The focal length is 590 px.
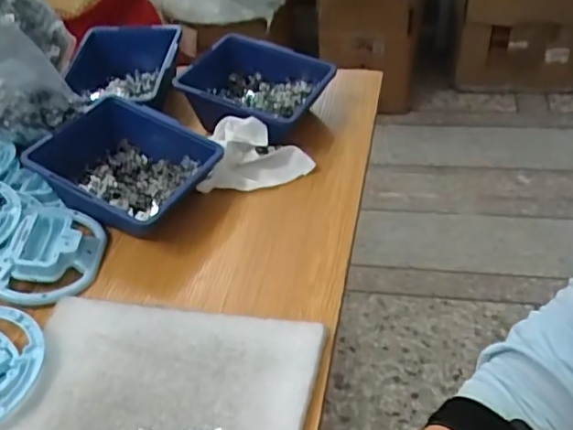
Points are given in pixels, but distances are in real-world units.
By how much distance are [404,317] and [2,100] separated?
3.136ft

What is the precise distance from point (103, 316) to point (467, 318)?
38.95 inches

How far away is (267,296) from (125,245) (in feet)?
0.480

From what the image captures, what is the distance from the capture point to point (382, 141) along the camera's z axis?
5.431ft

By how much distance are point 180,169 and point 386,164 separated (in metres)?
1.125

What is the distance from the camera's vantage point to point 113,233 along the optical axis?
534mm

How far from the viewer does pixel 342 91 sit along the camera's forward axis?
0.677 meters

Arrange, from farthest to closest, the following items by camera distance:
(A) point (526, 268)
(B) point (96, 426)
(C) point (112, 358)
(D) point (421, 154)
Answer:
(D) point (421, 154) → (A) point (526, 268) → (C) point (112, 358) → (B) point (96, 426)

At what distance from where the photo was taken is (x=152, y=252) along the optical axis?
1.711ft

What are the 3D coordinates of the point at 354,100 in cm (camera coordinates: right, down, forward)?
(7.7, -13.0, 67.5)

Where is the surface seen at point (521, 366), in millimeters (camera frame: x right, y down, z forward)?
(121, 78, 306)

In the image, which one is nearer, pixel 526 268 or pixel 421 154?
pixel 526 268

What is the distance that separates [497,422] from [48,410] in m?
0.285

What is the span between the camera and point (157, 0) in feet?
5.862

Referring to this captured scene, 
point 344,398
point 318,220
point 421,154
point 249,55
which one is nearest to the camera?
point 318,220

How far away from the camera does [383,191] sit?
1.546m

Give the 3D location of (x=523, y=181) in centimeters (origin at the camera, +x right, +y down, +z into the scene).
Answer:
(61.2, -8.6, 153.9)

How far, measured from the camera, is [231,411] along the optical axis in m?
0.386

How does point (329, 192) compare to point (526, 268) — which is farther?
point (526, 268)

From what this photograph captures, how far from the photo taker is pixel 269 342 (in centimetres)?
42.3

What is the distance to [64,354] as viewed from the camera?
43.2cm

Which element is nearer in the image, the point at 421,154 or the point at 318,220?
the point at 318,220

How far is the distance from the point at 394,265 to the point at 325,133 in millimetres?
808
